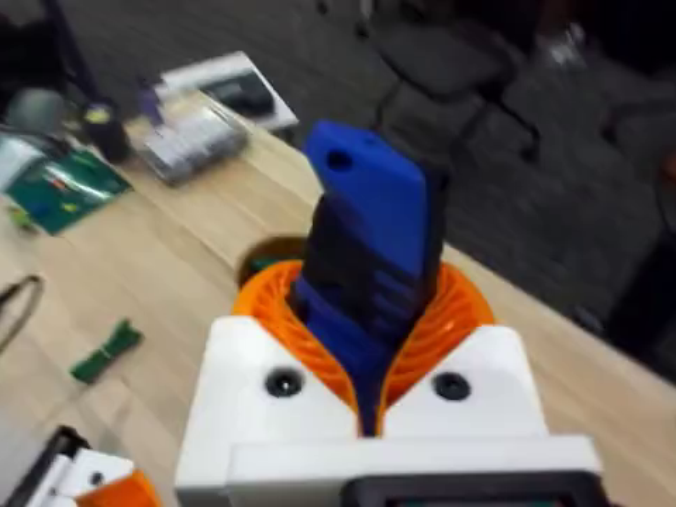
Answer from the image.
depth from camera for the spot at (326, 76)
Roughly 9.9 ft from the viewpoint.
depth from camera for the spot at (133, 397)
Roughly 2.3 ft from the viewpoint.
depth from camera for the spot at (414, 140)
Roughly 8.4 ft from the viewpoint.
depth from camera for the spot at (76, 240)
Roughly 3.0 ft from the viewpoint.
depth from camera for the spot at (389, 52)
Roughly 6.5 ft from the viewpoint.
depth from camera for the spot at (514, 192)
Roughly 7.5 ft from the viewpoint.
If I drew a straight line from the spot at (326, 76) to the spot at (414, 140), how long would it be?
approx 2.6 ft
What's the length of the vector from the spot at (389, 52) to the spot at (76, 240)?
Roughly 4.9 ft.
